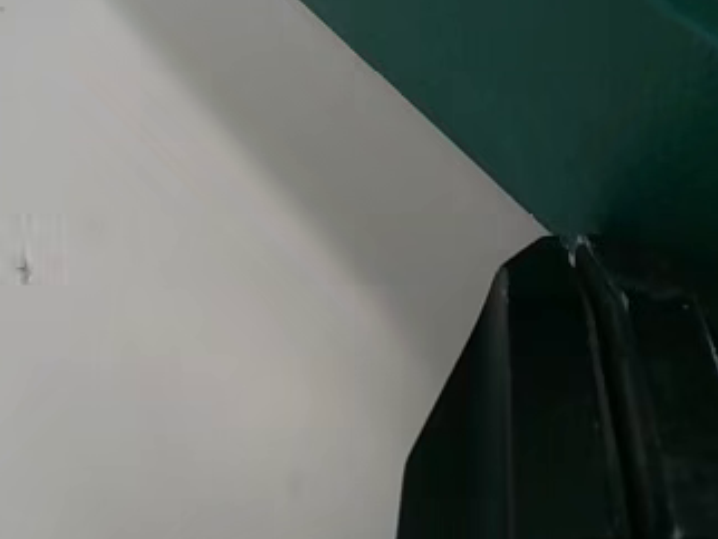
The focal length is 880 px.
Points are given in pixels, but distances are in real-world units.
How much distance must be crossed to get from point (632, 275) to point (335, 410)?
0.048 meters

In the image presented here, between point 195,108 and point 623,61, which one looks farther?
point 195,108

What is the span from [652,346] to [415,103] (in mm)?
66

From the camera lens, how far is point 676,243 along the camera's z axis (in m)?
0.076

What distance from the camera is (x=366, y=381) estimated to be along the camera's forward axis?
11.2 centimetres

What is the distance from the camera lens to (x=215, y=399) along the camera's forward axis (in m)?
0.116

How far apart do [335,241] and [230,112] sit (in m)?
0.028

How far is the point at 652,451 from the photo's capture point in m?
0.060

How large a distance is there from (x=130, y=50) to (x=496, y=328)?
0.092 metres

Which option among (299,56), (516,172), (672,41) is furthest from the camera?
(299,56)

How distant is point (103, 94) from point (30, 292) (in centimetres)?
3.2

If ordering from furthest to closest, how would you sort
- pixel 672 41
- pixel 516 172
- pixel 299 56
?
pixel 299 56 > pixel 516 172 > pixel 672 41

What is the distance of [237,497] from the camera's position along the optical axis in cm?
11.0

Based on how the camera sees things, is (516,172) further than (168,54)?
No

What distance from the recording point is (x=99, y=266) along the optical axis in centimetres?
12.7

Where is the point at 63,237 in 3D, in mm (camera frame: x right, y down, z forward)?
(-40, -5, 129)

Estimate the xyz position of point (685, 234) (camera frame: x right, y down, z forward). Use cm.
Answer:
(2.9, -0.3, 7.4)

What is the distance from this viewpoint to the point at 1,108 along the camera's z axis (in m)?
0.141

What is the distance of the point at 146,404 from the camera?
0.384ft

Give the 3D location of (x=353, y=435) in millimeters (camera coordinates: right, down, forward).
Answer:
(0, 20, 110)

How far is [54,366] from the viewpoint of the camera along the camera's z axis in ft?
0.399

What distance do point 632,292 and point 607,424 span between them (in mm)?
15

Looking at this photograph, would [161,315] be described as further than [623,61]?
Yes
